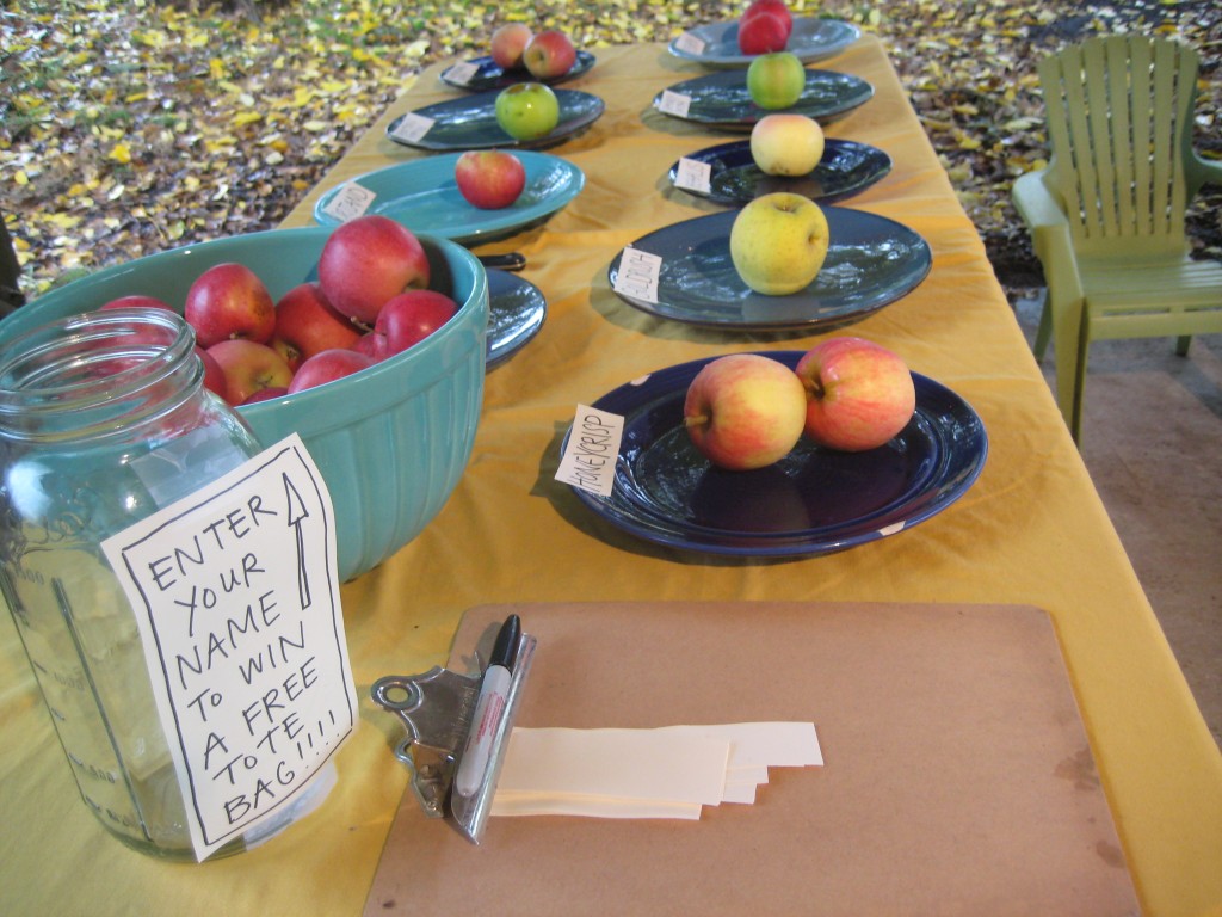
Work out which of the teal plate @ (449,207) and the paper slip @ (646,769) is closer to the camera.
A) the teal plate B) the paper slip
B
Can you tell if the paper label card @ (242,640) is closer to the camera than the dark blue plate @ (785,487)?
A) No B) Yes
B
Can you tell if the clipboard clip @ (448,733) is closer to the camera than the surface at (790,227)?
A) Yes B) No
A
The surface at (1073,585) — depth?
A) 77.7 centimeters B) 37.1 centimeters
A
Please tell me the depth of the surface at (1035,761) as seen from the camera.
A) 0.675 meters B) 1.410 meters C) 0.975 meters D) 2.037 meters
A
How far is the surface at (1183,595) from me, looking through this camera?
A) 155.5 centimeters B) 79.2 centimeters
A
